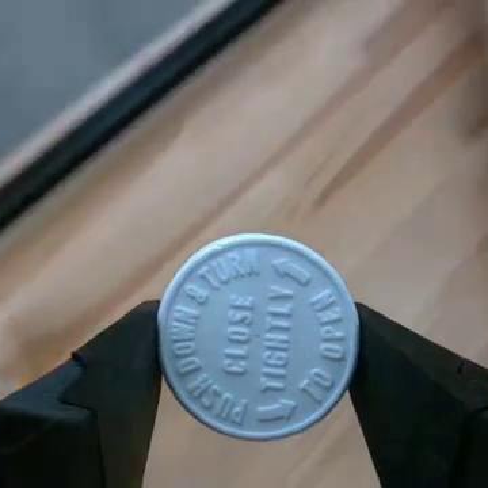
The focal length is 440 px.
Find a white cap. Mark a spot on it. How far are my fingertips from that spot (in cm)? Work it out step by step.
Where the fingertips would meet: pixel (260, 324), depth ≈ 11.0 cm
White cap: pixel (258, 317), depth ≈ 9.4 cm
Ahead = object depth − fingertip depth = 9.4 − 11.0 = -1.6 cm
Right of the fingertips ≈ -0.2 cm
Down from the fingertips ≈ -0.4 cm
Total distance = √(ahead² + right² + down²) = √((-1.6)² + (-0.2)² + (-0.4)²) = 1.7 cm
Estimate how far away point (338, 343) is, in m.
0.09
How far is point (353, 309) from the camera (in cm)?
9.4
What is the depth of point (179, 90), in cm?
34.9
